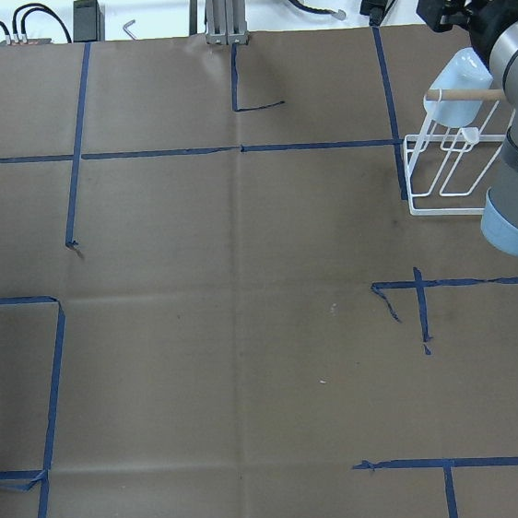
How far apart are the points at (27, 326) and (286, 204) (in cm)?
40.6
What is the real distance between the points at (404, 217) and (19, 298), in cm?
55.4
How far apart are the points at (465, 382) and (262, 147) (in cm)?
45.2
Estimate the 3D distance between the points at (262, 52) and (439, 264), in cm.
45.7
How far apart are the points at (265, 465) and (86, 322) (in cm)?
31.0
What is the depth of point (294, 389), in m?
0.825
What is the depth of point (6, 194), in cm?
97.8
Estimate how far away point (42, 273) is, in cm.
91.1
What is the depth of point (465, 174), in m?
0.942
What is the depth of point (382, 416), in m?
0.802
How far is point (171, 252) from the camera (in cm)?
91.5
